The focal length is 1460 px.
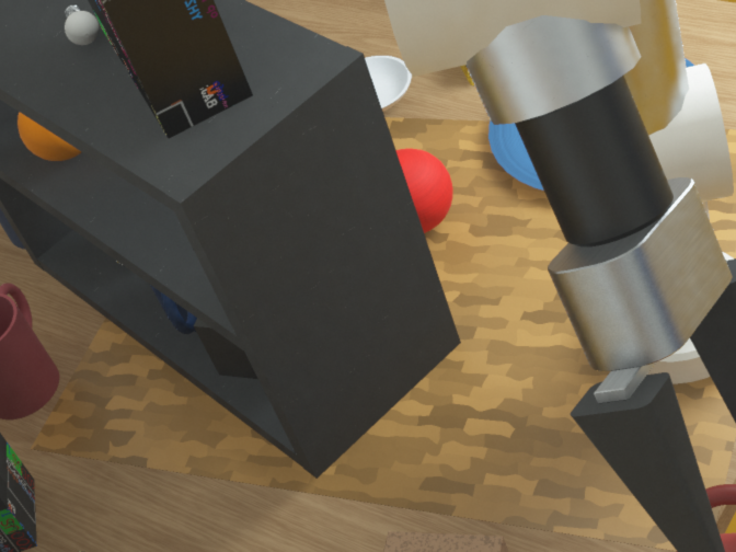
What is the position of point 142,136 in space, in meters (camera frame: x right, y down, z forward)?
(-0.156, -0.097, 1.012)

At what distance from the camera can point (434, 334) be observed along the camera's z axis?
3.926ft

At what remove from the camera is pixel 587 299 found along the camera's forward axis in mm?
649

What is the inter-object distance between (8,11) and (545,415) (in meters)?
0.536

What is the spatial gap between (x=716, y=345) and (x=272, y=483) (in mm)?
528

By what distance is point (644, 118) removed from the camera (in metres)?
0.986

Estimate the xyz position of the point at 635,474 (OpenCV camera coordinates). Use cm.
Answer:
(12.0, 8.9, 65.8)

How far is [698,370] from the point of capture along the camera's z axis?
1124mm

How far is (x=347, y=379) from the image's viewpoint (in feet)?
3.753

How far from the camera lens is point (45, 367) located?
1.299 meters

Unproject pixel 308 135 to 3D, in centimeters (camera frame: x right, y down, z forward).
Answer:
(-4.1, -9.7, 100.5)

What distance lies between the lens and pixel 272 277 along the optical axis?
103.8 cm

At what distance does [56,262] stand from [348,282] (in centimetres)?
42.4

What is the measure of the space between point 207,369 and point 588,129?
679 mm

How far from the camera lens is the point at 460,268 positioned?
4.217 feet

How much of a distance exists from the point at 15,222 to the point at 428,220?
0.399 m

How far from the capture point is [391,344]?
1163 mm

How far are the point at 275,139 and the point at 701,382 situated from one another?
15.49 inches
